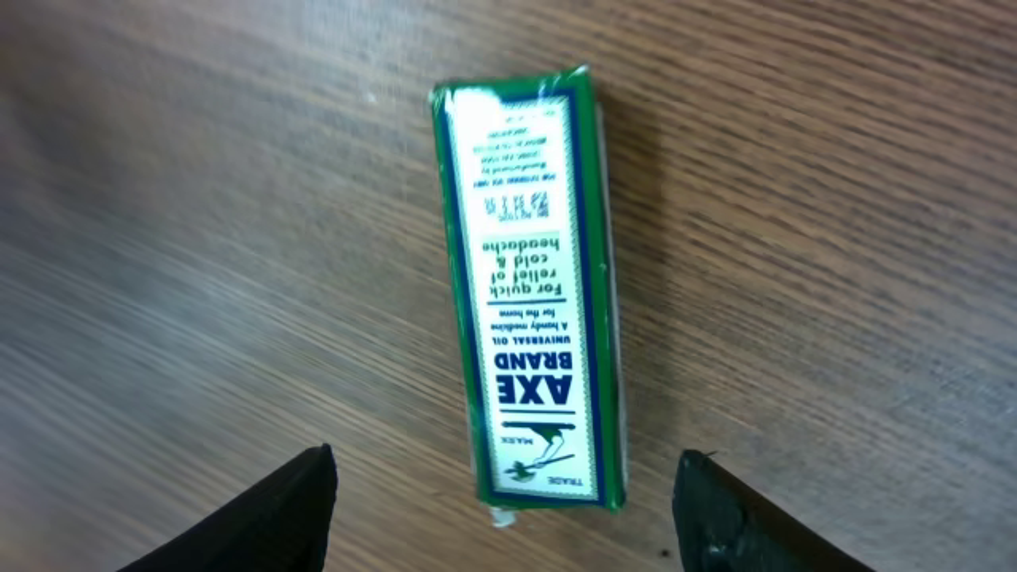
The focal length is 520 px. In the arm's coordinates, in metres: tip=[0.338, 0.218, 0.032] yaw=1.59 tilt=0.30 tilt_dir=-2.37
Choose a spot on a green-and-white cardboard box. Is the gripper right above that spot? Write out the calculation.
Green-and-white cardboard box: pixel (517, 126)
Where the gripper would land: (520, 427)
Error right in the picture: about -0.001 m
Error up in the picture: about 0.062 m
Picture right, in the arm's axes = (cos(yaw), sin(yaw)) = (cos(1.59), sin(1.59)) = (-0.019, 1.000)
Picture up, in the arm's axes = (-sin(yaw), cos(yaw)) = (-1.000, -0.019)
Move = error right * picture right + error up * picture up = -0.001 * (-0.019, 1.000) + 0.062 * (-1.000, -0.019) = (-0.062, -0.002) m
Target = tip + move = (0.338, 0.218) + (-0.062, -0.002) = (0.276, 0.216) m
Distance to move = sqrt((-0.062)^2 + (-0.002)^2) = 0.062 m
Lined up (within 0.02 m)? 0.062 >= 0.02, so no
